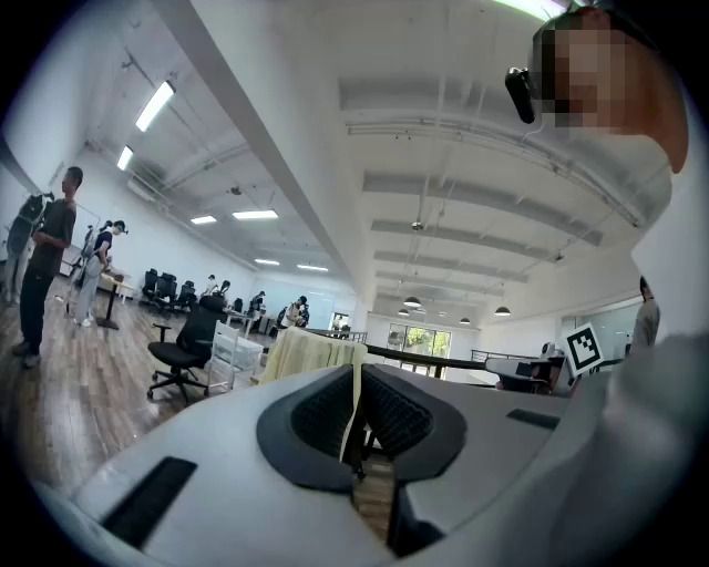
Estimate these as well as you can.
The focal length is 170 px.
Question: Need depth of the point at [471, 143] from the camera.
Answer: approximately 1.46 m

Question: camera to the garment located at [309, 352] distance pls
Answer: approximately 0.53 m

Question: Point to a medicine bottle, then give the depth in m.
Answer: no medicine bottle visible

